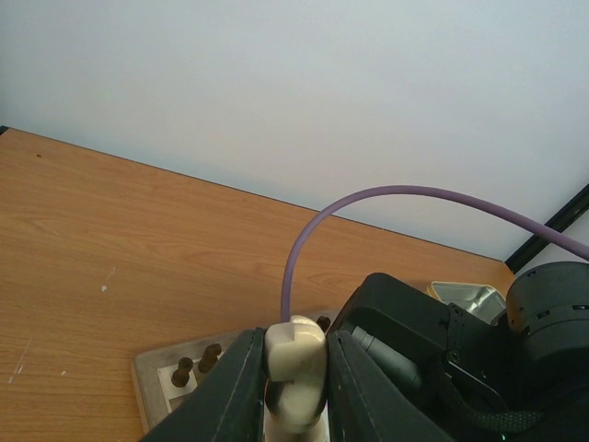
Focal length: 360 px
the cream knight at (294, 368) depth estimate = 8.6 cm
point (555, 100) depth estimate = 67.8 cm
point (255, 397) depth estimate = 8.0 cm
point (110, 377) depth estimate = 35.7 cm
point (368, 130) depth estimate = 67.4 cm
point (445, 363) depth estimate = 17.7 cm
